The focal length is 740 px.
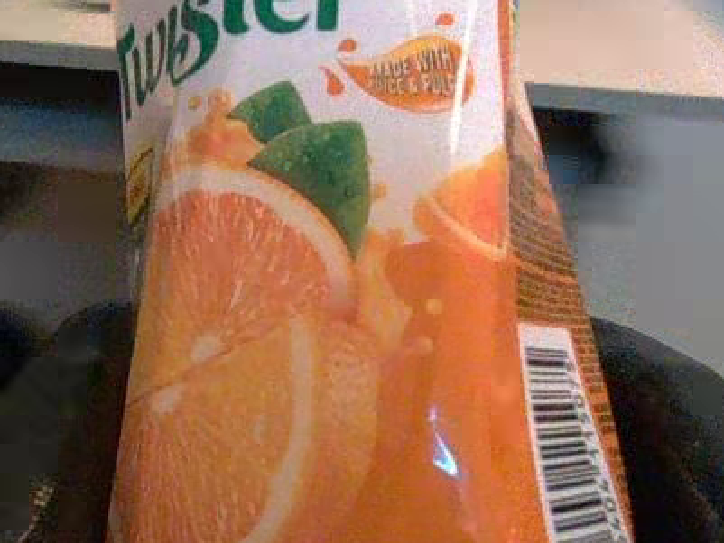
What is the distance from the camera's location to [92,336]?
75mm

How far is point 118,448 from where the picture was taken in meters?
0.07

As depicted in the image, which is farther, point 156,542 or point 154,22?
point 154,22

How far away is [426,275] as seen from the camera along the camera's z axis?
63mm

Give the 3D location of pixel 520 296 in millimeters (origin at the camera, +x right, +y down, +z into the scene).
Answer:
(14, 2, 66)

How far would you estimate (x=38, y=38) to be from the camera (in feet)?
1.34

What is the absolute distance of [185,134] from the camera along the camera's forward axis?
69 millimetres

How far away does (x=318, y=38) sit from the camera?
0.07 metres

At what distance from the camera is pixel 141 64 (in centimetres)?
8.4

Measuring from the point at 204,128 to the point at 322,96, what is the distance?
12mm

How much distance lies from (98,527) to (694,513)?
52mm

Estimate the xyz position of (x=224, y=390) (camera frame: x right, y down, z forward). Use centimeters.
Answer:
(-1.2, 1.0, 6.1)

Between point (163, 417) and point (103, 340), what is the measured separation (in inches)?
0.69

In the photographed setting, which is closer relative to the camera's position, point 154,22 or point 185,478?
point 185,478

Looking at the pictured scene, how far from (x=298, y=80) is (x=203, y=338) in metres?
0.03

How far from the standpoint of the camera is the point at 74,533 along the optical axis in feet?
0.20

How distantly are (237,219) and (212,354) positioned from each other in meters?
0.01

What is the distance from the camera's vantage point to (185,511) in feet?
0.19

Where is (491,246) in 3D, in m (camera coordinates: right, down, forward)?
(0.011, -0.002, 0.064)
